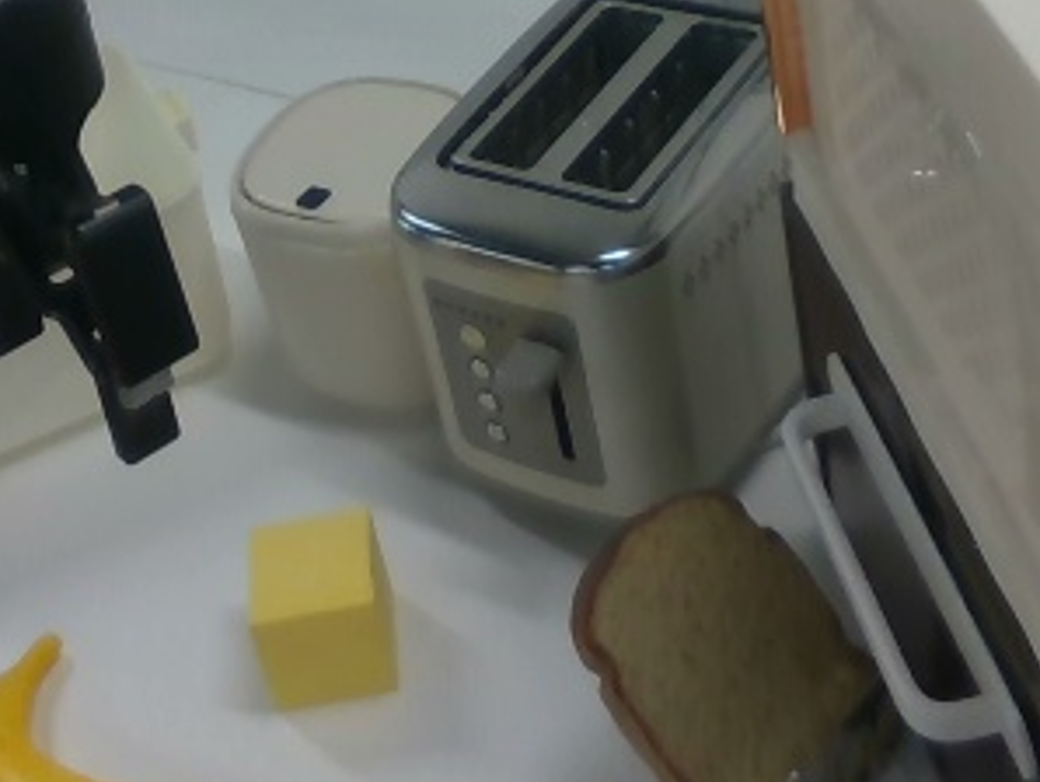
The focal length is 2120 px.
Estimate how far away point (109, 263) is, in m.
0.636
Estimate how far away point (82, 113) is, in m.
0.657
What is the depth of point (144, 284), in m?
0.644
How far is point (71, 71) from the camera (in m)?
0.651
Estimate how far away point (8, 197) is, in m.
0.668
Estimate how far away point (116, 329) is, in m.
0.641
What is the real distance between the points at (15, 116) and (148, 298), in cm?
6.8
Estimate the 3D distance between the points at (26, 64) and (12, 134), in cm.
2.3
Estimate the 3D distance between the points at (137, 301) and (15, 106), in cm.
7.0
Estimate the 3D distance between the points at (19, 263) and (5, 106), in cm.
5.9
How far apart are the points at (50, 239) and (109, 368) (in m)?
0.045
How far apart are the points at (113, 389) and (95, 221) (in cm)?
7.1
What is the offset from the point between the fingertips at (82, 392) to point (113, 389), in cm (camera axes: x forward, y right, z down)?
-5.6, 1.6, -0.9
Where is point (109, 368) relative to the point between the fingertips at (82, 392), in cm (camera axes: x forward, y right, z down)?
-6.8, 1.6, -1.8
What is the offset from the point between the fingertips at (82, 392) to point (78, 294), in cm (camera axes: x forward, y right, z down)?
-6.4, 0.6, -4.0
